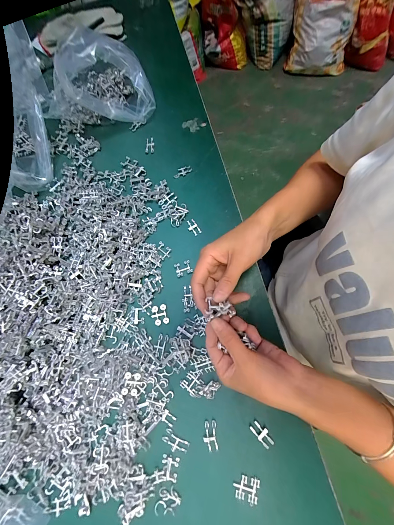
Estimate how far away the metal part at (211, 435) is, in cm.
29.9
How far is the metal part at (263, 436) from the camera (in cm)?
29.7
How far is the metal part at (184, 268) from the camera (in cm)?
36.5
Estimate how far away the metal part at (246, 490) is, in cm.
28.1
